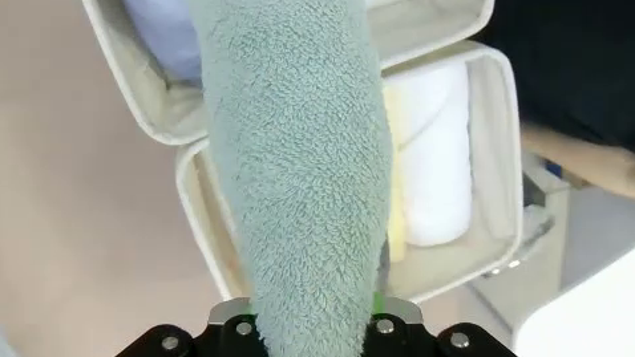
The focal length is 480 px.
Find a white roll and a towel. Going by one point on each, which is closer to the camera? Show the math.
White roll: at (433, 96), depth ≈ 42.2 cm
Towel: at (298, 126), depth ≈ 11.6 cm
Compare the depths: 11.6 < 42.2
Answer: towel
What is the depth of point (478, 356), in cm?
9.1
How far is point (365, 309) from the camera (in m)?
0.104
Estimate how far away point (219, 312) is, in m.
0.117
